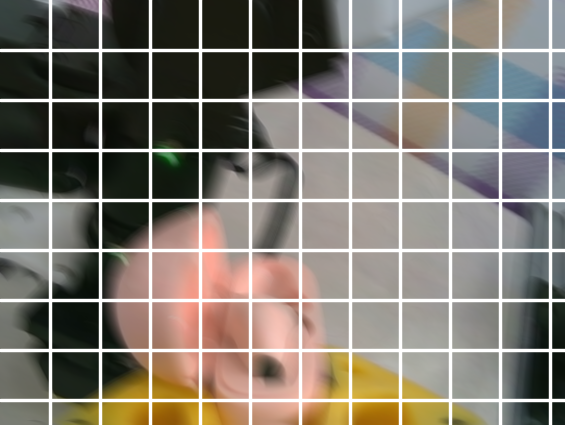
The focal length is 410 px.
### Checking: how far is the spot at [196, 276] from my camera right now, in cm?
7.6

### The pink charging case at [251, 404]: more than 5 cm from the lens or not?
yes

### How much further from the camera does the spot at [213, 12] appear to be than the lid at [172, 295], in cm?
4.4

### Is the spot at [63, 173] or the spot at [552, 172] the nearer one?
spot at [63, 173]

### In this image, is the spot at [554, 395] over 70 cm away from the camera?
no

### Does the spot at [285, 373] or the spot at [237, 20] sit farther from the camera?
spot at [237, 20]

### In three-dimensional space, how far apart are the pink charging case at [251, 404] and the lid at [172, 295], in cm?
2.1

